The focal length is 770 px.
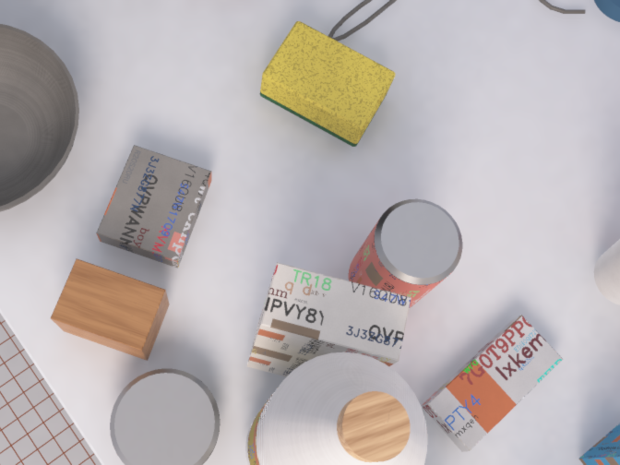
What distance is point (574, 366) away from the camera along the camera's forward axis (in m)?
0.682

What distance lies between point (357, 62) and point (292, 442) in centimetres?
41.1

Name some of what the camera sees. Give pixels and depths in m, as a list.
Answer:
- can (409, 250): 0.566 m
- box (155, 206): 0.652 m

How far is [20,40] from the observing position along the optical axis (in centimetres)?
66.3

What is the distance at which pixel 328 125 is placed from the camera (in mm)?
704

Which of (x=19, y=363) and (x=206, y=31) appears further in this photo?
(x=19, y=363)

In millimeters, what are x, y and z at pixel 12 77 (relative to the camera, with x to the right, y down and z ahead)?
(-268, -140, 685)

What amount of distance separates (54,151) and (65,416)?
2.904 ft

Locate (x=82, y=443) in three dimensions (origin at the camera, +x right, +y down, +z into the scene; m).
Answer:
(-0.418, 0.388, 1.403)

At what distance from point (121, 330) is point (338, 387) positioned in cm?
25.9

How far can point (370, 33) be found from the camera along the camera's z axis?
0.758 m

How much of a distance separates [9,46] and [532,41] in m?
0.498

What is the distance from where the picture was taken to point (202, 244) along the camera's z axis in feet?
2.211

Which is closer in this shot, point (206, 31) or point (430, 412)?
point (430, 412)

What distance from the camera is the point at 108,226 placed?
0.642m

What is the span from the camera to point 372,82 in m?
0.696

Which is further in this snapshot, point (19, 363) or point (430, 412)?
point (19, 363)

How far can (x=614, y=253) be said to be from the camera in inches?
26.23
